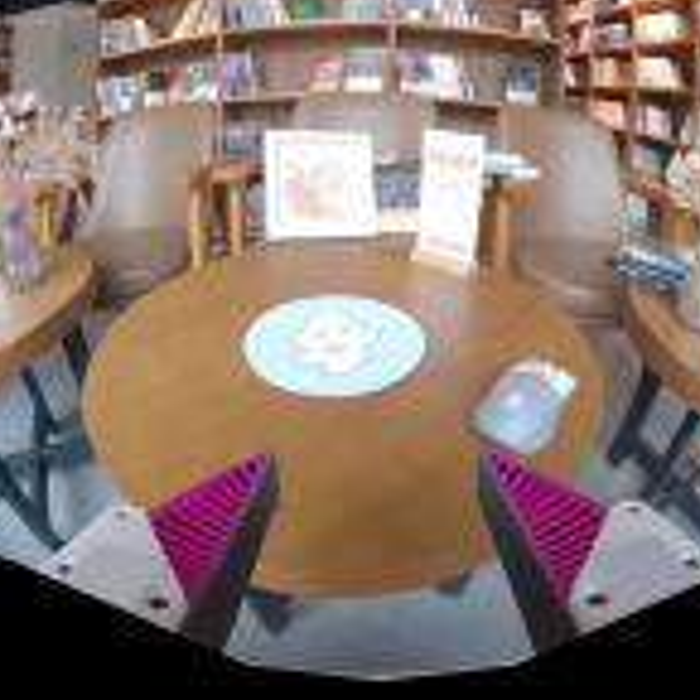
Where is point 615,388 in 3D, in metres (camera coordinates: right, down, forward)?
(0.895, 0.158, 1.235)

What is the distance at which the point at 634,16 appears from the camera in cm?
175.3

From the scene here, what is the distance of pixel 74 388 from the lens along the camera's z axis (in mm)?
1154

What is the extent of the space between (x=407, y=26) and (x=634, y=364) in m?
1.811

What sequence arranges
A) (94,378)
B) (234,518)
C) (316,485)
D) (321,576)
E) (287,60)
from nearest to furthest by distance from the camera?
1. (234,518)
2. (321,576)
3. (316,485)
4. (94,378)
5. (287,60)

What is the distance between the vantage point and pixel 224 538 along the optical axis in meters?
0.103

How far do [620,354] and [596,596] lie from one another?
167.7cm

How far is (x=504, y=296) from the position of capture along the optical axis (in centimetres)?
56.5

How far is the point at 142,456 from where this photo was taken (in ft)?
1.032

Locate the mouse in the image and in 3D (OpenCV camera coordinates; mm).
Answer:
(523, 403), at (143, 47, 331)

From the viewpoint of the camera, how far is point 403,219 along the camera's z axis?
1094 mm

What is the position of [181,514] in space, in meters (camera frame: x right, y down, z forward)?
(-0.050, 0.049, 0.111)

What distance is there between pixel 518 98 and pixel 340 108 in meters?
1.226

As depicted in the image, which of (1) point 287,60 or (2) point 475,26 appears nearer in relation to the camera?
(2) point 475,26

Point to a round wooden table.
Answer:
[205,436]

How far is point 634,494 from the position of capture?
2.716 ft

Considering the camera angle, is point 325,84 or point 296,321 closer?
point 296,321

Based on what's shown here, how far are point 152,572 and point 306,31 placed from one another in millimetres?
2314

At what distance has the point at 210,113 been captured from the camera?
115.0cm
